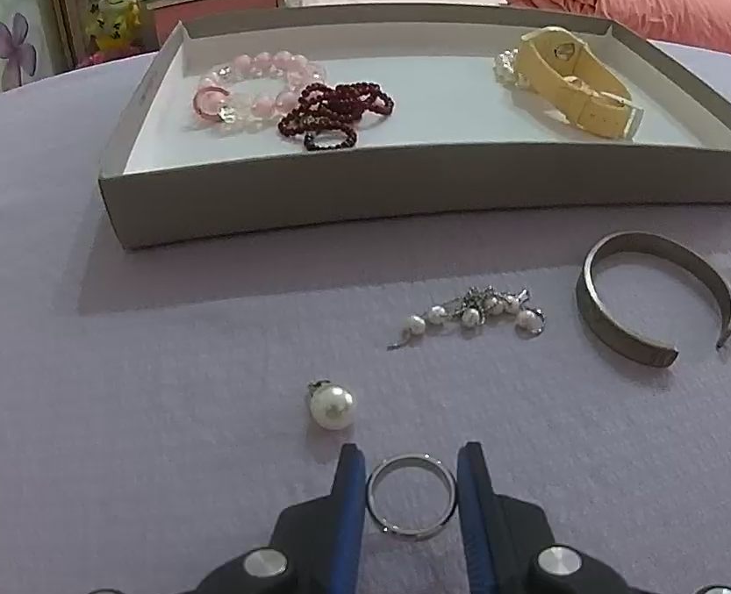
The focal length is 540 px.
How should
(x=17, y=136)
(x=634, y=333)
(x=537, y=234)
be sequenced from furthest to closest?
(x=17, y=136) > (x=537, y=234) > (x=634, y=333)

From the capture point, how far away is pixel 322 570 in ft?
0.236

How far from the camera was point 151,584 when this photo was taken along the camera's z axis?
0.118m

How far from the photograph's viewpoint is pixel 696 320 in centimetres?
18.0

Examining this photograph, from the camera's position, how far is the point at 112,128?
28.8 cm

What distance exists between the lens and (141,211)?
194 millimetres

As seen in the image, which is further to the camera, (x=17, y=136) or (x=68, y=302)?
(x=17, y=136)

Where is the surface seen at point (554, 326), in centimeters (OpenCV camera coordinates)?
(6.5, 1.0, 17.9)

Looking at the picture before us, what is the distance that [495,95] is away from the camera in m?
0.304

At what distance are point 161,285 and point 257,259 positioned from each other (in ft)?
0.125

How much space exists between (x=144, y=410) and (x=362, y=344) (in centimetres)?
7.4

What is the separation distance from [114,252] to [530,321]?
166mm

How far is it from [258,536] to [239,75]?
0.275 m

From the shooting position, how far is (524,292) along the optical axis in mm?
190

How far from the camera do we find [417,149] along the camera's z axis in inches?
7.60

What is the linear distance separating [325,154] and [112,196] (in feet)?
0.271

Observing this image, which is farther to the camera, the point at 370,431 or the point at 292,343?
the point at 292,343

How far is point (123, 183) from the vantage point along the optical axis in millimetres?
184

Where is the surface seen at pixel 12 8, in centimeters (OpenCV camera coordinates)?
(-116.0, -94.3, 128.1)

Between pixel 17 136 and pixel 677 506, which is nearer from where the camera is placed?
pixel 677 506

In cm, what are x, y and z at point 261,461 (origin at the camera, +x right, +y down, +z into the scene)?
(-3.0, 4.6, 14.5)

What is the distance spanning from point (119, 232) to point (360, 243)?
9.7cm

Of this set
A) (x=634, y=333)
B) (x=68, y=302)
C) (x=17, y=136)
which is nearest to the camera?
(x=634, y=333)
